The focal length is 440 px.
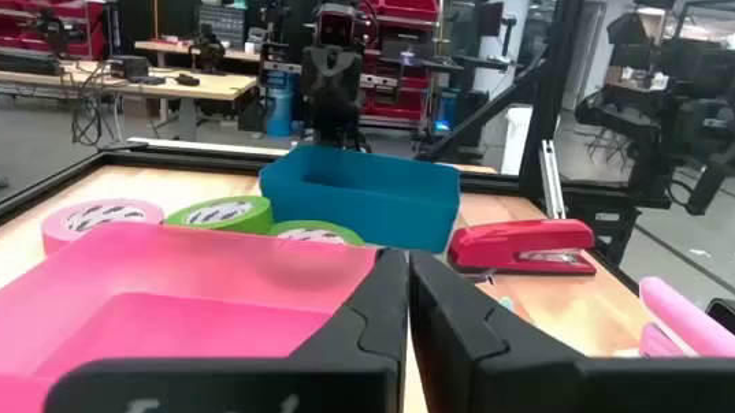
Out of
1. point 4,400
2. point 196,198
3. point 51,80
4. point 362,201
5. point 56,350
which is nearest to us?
point 4,400

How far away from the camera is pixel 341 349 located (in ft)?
0.20

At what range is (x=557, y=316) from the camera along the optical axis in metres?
0.45

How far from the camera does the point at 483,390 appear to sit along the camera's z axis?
0.06 meters

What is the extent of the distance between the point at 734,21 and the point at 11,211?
15.476ft

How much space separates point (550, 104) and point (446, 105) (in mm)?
3003

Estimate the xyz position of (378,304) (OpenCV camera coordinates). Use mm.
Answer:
(2, 16, 75)

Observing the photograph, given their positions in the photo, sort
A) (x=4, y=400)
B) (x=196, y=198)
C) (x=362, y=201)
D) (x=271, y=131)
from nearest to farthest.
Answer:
1. (x=4, y=400)
2. (x=362, y=201)
3. (x=196, y=198)
4. (x=271, y=131)

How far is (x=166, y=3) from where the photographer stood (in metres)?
3.62

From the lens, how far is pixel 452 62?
141.79 inches

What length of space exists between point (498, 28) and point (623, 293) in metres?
3.78

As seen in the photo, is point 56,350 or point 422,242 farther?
point 422,242

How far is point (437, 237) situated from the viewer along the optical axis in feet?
1.74

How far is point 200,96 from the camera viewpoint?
1.85 meters

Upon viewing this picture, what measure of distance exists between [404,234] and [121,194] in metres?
0.40

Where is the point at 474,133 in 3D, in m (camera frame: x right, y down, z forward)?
(0.187, -0.128, 0.772)

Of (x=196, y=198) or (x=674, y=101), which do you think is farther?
(x=674, y=101)

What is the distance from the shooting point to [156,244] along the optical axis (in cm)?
39.2

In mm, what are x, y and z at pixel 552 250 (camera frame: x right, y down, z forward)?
(219, 53, 525)

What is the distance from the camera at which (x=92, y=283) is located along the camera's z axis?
0.38m

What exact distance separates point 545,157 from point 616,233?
217mm

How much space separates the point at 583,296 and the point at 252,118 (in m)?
3.15

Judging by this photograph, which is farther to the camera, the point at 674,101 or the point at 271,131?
the point at 271,131
